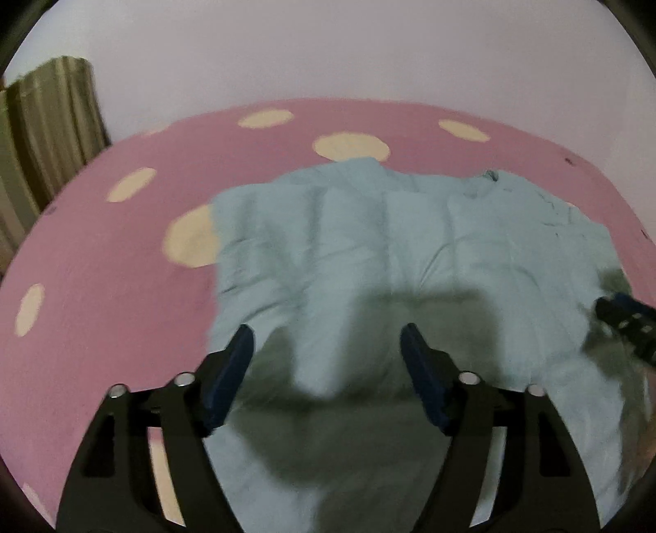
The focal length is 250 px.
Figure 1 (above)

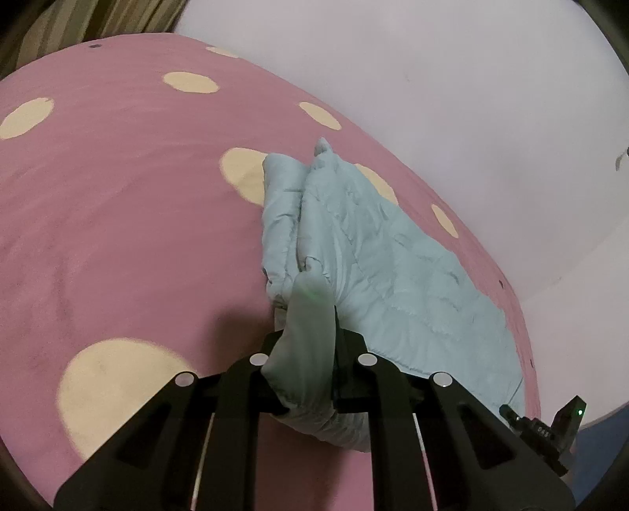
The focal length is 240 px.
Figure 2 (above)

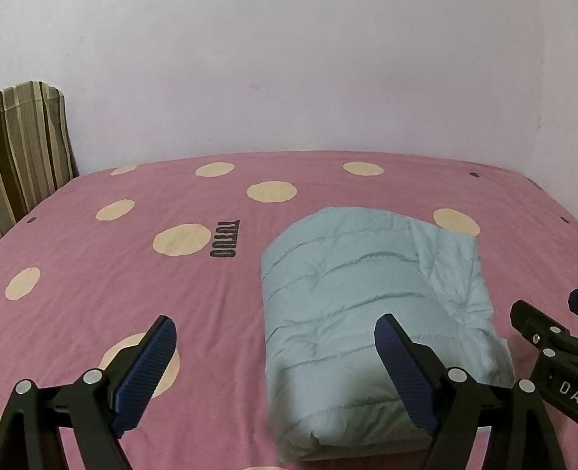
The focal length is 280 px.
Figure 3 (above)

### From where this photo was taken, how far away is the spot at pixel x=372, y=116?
Approximately 29.3 in.

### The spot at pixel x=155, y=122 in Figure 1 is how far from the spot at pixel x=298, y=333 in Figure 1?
My estimate is 31.8 in.

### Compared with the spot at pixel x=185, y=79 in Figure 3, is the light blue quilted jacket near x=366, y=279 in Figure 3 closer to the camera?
Yes

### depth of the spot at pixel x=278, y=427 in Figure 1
About 4.6 in.

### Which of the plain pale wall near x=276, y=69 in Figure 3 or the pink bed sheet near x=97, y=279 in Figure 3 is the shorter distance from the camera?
The pink bed sheet, by the look of it.

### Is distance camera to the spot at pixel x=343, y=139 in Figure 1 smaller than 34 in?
Yes

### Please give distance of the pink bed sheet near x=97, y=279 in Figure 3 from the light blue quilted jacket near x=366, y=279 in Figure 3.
Around 15.5 in.

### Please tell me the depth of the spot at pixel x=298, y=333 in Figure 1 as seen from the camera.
Around 5.8 in.

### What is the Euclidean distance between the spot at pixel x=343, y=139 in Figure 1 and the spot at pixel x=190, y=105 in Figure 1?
Straight line: 19.9 in.

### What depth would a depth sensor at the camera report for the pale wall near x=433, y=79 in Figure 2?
About 17.6 in from the camera.

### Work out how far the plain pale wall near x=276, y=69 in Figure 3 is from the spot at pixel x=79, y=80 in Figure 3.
roughly 29.2 in

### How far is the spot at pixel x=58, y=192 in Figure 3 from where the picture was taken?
That's 28.6 in.

